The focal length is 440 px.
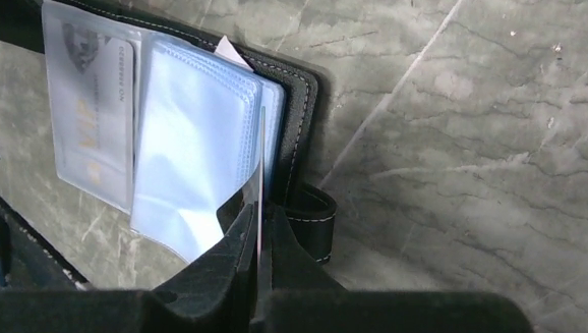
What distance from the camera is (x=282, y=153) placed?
0.511ft

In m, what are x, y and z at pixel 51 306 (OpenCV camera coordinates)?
(-0.018, 0.010, 0.032)

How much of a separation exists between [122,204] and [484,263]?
170 millimetres

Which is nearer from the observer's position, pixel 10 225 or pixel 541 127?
pixel 541 127

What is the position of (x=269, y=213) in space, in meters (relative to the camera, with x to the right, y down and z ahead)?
(-0.008, 0.014, 0.134)

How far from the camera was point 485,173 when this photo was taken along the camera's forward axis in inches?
4.88

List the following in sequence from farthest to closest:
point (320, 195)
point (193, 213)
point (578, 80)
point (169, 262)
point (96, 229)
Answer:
point (96, 229) > point (169, 262) > point (193, 213) > point (320, 195) > point (578, 80)

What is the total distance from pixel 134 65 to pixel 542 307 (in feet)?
0.56

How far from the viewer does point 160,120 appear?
18.2 centimetres

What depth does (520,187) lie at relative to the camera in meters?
0.12

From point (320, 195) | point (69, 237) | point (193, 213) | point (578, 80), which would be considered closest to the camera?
point (578, 80)

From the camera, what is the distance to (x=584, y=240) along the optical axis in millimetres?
114

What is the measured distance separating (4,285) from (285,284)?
1.360 ft

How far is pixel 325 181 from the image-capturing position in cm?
15.7

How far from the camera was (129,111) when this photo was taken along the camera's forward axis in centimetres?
19.6

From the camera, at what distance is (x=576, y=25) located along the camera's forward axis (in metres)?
0.10

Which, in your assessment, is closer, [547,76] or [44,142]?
[547,76]

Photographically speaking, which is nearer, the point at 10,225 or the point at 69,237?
the point at 69,237

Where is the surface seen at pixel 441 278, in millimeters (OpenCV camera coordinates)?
(46, 35, 142)

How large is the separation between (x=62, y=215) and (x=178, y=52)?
18.9 centimetres

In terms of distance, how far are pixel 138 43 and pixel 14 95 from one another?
0.17 metres

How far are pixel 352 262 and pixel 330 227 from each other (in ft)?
0.06

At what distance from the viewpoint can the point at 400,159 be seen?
0.14 m
